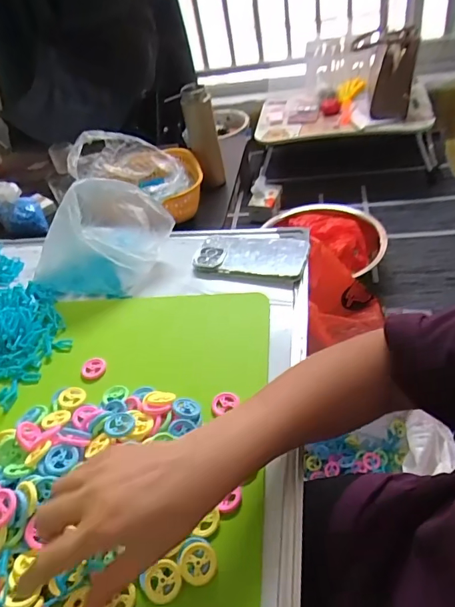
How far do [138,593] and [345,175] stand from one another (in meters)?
1.514

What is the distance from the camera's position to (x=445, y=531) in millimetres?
307

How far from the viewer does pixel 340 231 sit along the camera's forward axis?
1225mm

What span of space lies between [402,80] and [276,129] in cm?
44.1

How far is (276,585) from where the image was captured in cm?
35.5

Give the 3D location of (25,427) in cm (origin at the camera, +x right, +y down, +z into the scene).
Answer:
(-20.2, 12.4, 44.7)

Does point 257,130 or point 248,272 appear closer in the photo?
point 248,272

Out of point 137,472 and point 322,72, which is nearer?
point 137,472

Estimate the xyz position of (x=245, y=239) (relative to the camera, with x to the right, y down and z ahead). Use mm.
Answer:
(28, -98, 680)

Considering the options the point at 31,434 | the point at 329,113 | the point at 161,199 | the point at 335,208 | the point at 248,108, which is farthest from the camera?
the point at 248,108

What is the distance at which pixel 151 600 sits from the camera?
1.150ft

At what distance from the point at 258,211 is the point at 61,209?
0.971 metres

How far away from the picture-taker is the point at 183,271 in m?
0.650

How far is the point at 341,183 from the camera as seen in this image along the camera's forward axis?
1.613 meters

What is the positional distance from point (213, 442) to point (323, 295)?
30.55 inches

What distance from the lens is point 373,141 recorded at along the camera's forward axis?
147.2cm

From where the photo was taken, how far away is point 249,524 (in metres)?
0.389

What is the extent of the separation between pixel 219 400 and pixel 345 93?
1413 mm

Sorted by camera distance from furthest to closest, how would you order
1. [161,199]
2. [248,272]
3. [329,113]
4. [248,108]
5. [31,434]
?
[248,108] > [329,113] > [161,199] > [248,272] > [31,434]

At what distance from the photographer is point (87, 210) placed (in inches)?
26.67

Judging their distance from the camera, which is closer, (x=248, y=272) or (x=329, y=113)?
(x=248, y=272)

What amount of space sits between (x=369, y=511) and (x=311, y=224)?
0.955 m

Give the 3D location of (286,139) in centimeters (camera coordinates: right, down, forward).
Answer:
(19.6, -54.3, 148.4)
